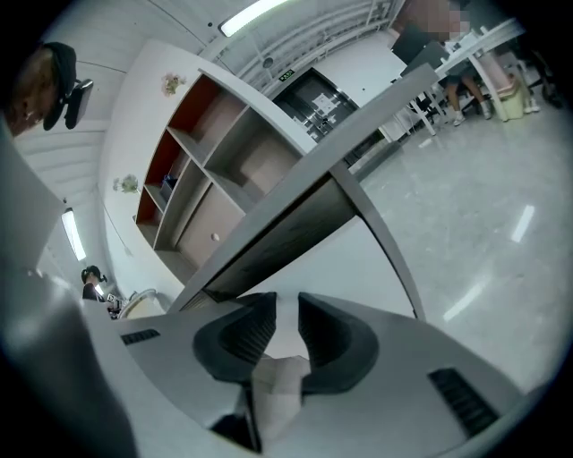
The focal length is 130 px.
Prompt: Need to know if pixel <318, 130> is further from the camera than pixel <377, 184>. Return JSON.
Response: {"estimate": true}

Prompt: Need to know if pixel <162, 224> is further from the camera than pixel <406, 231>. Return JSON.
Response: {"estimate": false}

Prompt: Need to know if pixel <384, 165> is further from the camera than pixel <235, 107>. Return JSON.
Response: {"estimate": true}

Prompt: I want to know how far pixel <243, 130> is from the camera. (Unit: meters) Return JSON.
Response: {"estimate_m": 0.258}

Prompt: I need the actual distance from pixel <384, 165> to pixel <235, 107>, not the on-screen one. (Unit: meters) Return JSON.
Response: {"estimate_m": 1.917}

